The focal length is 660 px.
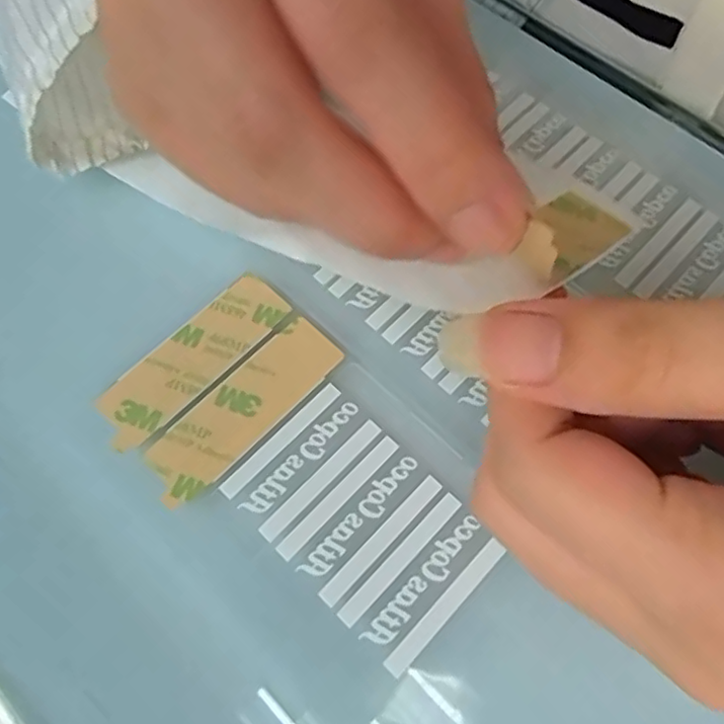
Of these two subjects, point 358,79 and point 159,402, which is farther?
point 159,402

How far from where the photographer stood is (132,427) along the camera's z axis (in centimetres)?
18.0

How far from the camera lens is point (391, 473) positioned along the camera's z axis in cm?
17.6

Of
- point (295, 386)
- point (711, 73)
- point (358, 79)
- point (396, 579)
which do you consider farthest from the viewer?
point (711, 73)

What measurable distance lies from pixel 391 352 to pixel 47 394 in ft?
0.35

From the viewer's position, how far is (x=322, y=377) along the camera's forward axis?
0.611 feet

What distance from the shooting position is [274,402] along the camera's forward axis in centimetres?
18.4

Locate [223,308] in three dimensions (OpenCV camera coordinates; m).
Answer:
(-0.042, -0.016, 0.195)

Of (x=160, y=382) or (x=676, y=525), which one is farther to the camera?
(x=160, y=382)

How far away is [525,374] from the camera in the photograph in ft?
0.37

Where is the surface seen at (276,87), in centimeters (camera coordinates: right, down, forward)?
(-1.4, -4.4, 10.4)

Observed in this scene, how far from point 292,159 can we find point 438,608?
112 mm

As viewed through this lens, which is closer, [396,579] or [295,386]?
[396,579]

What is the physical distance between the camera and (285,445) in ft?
0.59

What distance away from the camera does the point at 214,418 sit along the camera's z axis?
18.1 centimetres

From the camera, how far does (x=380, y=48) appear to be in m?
0.10

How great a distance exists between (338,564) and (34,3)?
0.18 meters

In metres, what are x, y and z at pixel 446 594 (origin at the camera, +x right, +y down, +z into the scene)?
(0.021, 0.057, 0.163)

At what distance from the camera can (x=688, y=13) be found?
0.21 meters

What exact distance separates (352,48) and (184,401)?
0.372 feet

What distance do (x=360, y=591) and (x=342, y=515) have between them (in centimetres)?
1.9

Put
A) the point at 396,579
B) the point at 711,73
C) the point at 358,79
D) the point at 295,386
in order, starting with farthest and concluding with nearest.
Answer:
the point at 711,73 → the point at 295,386 → the point at 396,579 → the point at 358,79

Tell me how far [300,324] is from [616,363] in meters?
0.10
